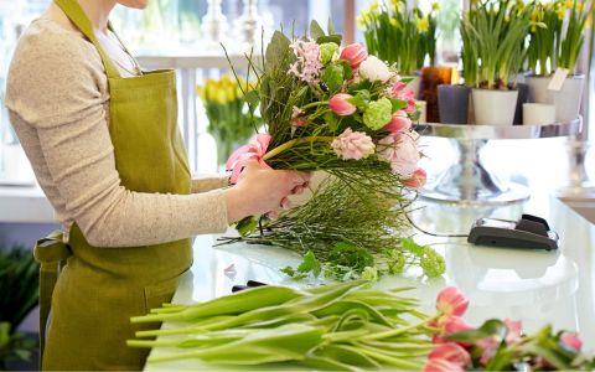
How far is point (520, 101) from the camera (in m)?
2.36
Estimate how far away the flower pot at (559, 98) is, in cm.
235.9
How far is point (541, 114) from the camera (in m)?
2.28
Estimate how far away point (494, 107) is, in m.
2.27
